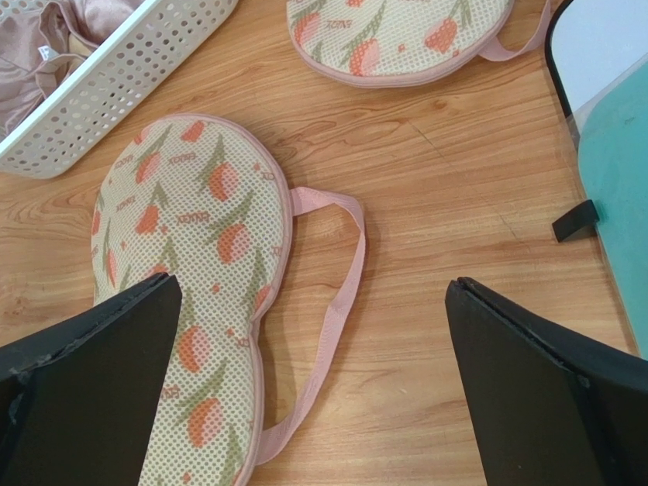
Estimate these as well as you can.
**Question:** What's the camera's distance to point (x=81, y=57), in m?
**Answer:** 0.474 meters

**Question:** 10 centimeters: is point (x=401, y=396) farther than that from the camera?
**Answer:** yes

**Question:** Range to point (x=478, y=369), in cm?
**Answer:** 12.0 centimeters

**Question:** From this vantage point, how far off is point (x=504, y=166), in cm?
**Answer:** 33.0 centimeters

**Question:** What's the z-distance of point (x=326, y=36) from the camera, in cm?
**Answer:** 36.3 centimeters

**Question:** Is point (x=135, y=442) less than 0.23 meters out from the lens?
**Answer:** yes

